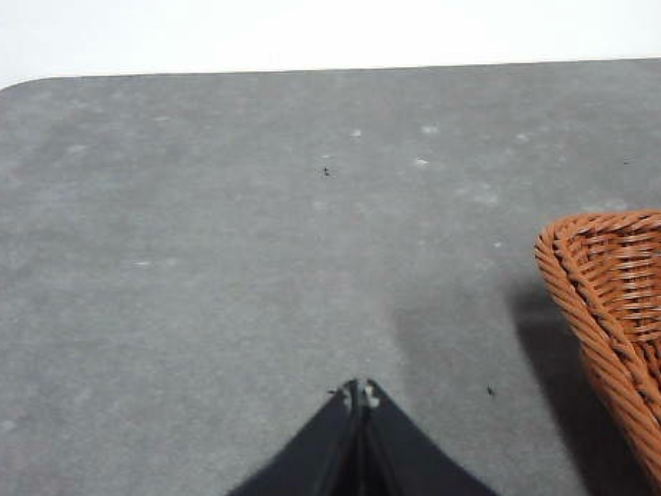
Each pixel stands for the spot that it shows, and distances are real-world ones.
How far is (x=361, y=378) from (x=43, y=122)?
459 millimetres

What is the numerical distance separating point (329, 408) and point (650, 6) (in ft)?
2.50

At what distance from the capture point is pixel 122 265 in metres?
0.40

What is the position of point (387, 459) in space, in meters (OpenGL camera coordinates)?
(0.008, -0.031, -0.094)

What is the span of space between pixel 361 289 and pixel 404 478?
28.2 centimetres

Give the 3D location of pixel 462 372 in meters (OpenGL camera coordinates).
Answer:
(0.063, -0.060, -0.307)

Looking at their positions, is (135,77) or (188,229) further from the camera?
(135,77)

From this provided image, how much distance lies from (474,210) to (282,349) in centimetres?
19.0

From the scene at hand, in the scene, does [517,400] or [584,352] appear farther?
[517,400]

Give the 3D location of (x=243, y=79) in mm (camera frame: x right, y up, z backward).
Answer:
(-94, 184, -721)

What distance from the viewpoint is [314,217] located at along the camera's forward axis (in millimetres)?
447

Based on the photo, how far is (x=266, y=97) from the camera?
2.190ft

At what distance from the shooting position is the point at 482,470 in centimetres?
25.7

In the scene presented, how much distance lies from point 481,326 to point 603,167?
0.23 meters

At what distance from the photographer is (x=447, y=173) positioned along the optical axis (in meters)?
0.50

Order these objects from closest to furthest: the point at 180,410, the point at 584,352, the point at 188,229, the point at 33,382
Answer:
the point at 584,352 < the point at 180,410 < the point at 33,382 < the point at 188,229

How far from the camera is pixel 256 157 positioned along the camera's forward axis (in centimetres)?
53.7

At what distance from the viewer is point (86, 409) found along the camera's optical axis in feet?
0.98

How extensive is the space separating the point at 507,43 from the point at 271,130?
319 mm

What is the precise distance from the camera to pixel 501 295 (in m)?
0.36

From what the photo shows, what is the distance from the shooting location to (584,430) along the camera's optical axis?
27.3 cm

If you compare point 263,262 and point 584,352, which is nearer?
point 584,352

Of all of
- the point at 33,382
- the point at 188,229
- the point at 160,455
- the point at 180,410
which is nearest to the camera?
the point at 160,455
